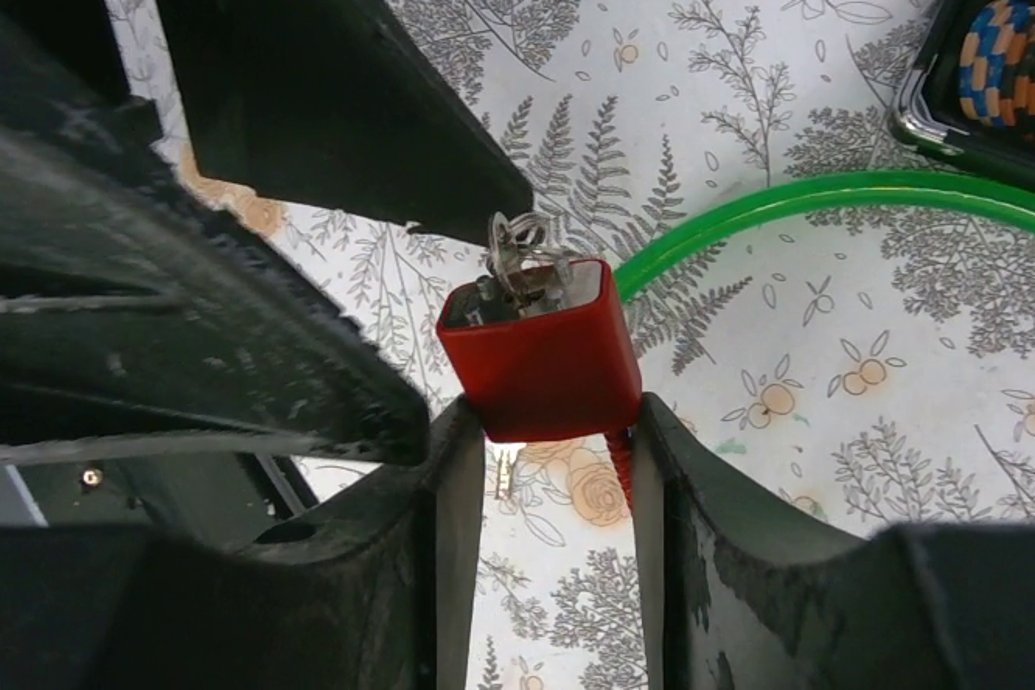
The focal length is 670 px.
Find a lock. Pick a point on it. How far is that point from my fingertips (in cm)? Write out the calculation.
Where the fingertips would meet: pixel (557, 407), depth ≈ 14.9 cm
Lock: pixel (529, 325), depth ≈ 12.0 cm
Ahead = object depth - fingertip depth = 12.0 - 14.9 = -2.9 cm
Right of the fingertips ≈ -0.5 cm
Down from the fingertips ≈ -1.8 cm
Total distance = sqrt(ahead^2 + right^2 + down^2) = sqrt((-2.9)^2 + (-0.5)^2 + (-1.8)^2) = 3.4 cm
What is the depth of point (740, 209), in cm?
26.0
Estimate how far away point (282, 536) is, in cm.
7.4
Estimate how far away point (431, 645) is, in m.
0.085
